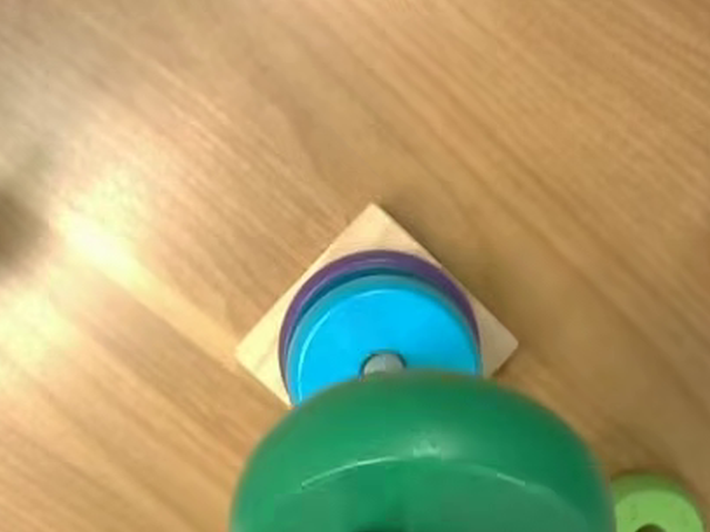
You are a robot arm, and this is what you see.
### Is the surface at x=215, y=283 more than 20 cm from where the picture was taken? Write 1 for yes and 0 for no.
1

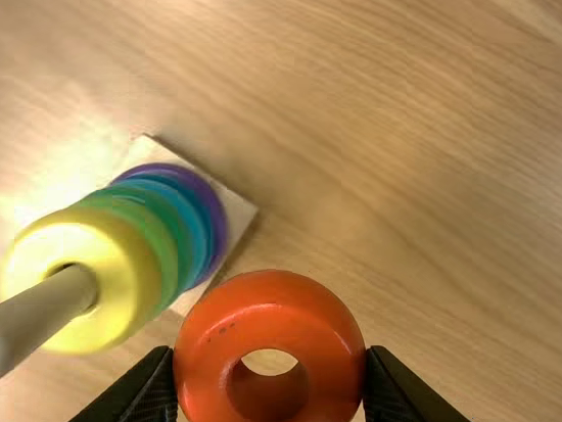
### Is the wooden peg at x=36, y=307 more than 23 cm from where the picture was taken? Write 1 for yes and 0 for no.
0

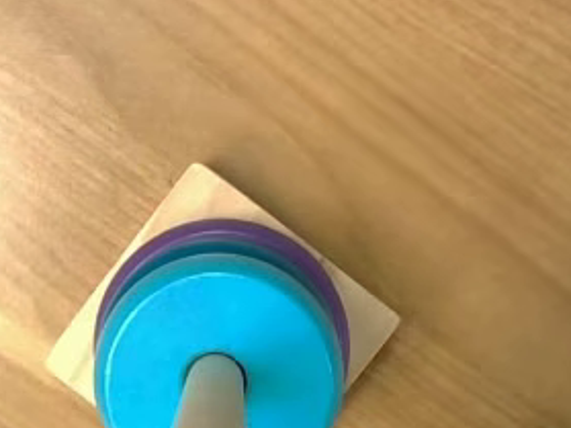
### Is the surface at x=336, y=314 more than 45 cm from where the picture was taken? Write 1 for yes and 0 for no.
0

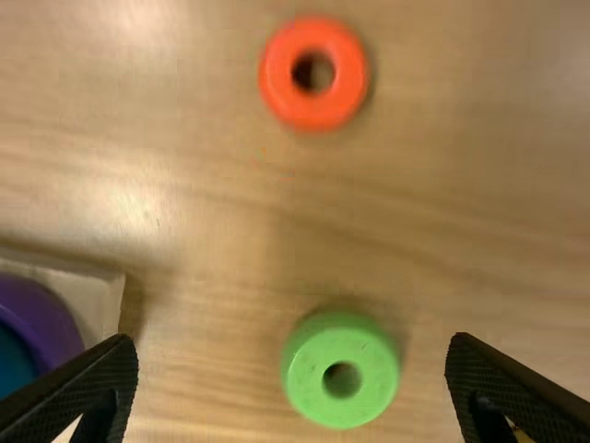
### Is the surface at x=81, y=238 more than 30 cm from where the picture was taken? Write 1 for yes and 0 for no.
0

